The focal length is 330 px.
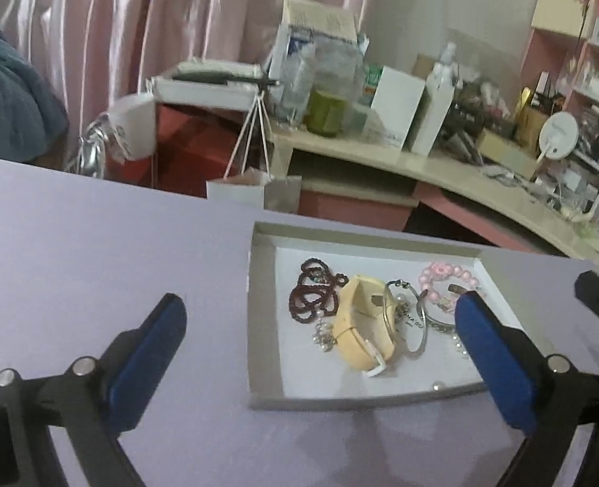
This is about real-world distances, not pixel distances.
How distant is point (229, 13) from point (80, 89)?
1.746 feet

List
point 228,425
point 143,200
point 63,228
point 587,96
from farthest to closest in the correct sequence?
point 587,96, point 143,200, point 63,228, point 228,425

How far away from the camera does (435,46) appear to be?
89.3cm

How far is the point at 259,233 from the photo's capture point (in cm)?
33.8

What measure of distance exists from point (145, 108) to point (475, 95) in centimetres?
97.1

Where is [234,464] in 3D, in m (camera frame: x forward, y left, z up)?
(0.170, 0.043, -0.140)

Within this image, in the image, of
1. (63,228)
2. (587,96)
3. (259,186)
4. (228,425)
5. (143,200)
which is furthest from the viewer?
(587,96)

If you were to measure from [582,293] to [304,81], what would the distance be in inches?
24.86

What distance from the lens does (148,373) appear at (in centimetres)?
8.2

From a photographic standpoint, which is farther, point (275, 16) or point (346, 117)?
point (275, 16)

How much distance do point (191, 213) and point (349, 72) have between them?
1.722 feet

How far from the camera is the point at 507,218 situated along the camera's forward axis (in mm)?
728

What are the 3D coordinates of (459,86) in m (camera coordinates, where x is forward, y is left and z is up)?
(0.847, -0.497, 0.482)

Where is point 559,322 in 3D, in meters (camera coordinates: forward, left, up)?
(0.335, -0.350, -0.122)

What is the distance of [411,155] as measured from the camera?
77.3 cm

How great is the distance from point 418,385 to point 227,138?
660 mm

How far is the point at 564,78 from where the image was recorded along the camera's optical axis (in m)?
0.732

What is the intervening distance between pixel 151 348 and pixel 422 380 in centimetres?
23.3

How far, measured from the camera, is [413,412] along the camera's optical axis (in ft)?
0.731

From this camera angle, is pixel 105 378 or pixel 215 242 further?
pixel 215 242

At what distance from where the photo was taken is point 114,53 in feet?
2.369

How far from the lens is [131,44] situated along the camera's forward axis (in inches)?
28.54

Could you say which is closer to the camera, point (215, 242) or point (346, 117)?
point (215, 242)
